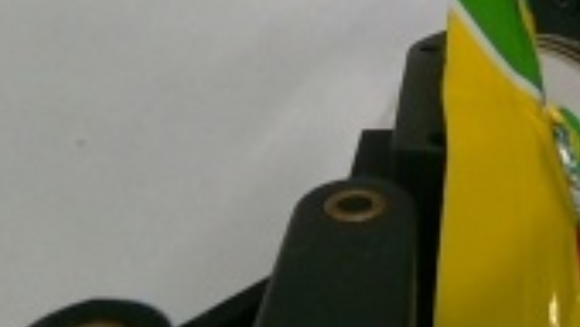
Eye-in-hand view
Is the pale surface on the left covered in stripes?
No, it's plain grey.
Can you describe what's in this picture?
Black gripper parts are next to a shiny yellow and green package, with a plain pale grey surface behind them.
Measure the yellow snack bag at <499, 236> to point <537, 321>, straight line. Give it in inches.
0.4 inches
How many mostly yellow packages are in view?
Just one.
